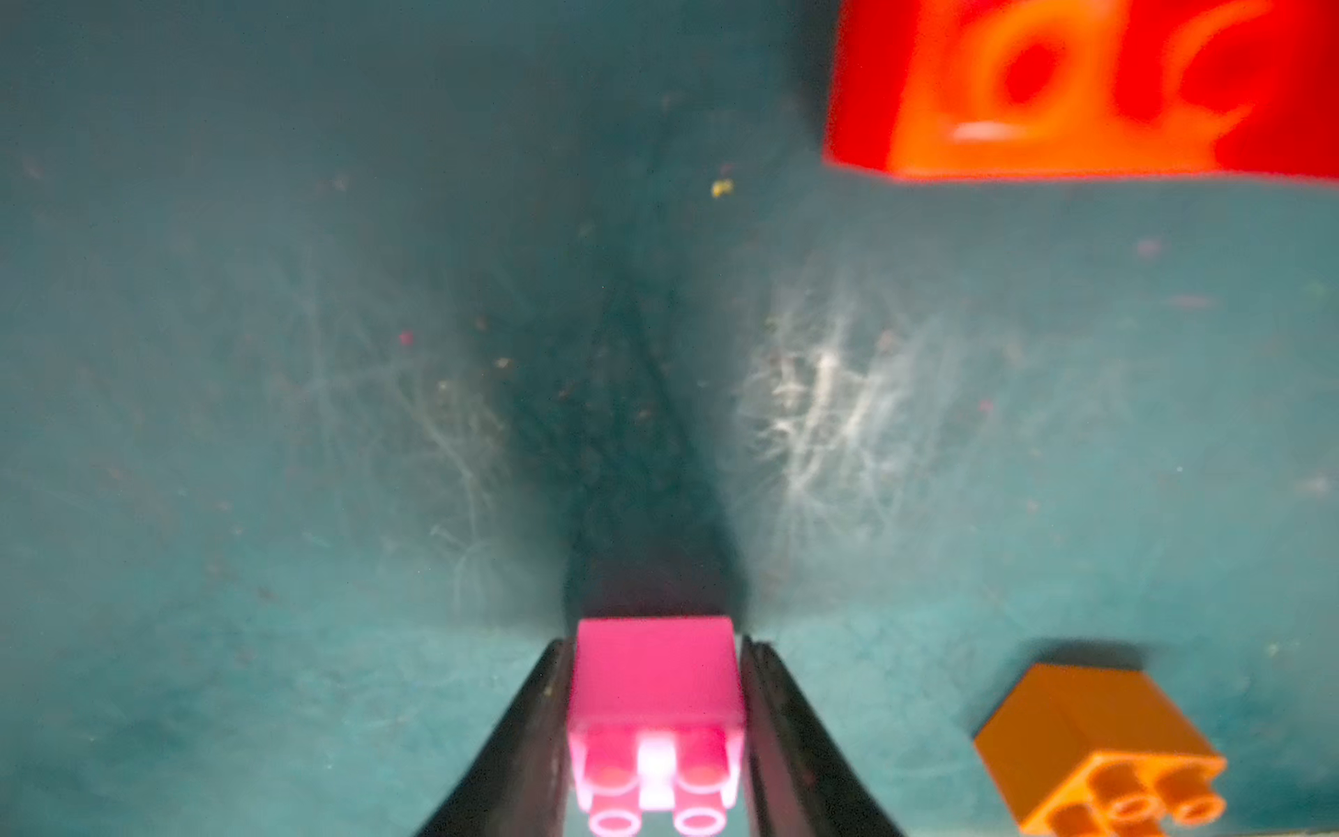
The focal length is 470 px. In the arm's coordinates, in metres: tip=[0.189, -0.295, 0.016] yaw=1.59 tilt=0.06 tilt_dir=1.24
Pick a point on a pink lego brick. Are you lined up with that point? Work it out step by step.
Pink lego brick: at (655, 688)
Going straight down, the gripper lands at: (662, 669)
Error right in the picture ≈ -0.002 m
Error up in the picture ≈ 0.008 m (measured in the arm's xy plane; from this camera angle, the point appears below the landing spot)
Picture right, in the arm's axes = (cos(yaw), sin(yaw)) = (cos(1.59), sin(1.59)) = (-0.019, 1.000)
Picture up, in the arm's axes = (-sin(yaw), cos(yaw)) = (-1.000, -0.019)
Move = error right × picture right + error up × picture up = -0.002 × (-0.019, 1.000) + 0.008 × (-1.000, -0.019) = (-0.008, -0.002) m
New position = tip + move = (0.189, -0.295) + (-0.008, -0.002) = (0.181, -0.297) m
Length of the move = √((-0.008)² + (-0.002)²) = 0.008 m
Lined up (within 0.02 m)? 0.008 < 0.02, so yes
